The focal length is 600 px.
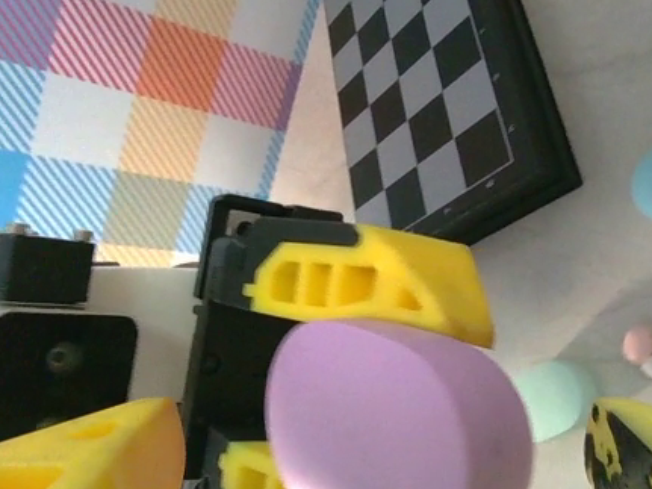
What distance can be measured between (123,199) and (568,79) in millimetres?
508

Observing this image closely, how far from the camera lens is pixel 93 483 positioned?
71 mm

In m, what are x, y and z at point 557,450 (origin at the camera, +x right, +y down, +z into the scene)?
(0.139, 0.123, 0.353)

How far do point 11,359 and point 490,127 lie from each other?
0.308 meters

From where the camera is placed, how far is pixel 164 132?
69.3 cm

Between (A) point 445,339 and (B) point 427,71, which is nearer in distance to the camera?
(A) point 445,339

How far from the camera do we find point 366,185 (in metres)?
0.479

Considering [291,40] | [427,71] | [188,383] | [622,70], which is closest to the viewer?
[188,383]

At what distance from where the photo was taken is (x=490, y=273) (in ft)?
1.354

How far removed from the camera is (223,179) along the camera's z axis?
2.443 feet

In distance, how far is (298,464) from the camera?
0.125m

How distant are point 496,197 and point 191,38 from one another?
0.454m

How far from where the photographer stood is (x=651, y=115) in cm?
32.1

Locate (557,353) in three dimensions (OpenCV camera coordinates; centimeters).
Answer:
(14.3, 6.7, 36.0)

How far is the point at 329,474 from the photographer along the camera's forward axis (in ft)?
0.388

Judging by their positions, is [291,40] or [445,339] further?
[291,40]

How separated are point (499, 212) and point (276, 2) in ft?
1.488

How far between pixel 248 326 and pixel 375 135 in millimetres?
318

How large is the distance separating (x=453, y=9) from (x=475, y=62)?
5.4 centimetres

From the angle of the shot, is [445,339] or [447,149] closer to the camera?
[445,339]

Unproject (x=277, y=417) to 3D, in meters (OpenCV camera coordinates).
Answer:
(-0.010, 0.037, 0.132)

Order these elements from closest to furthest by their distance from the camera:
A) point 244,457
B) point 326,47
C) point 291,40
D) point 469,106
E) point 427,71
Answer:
1. point 244,457
2. point 469,106
3. point 427,71
4. point 326,47
5. point 291,40

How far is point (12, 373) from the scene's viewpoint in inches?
5.49
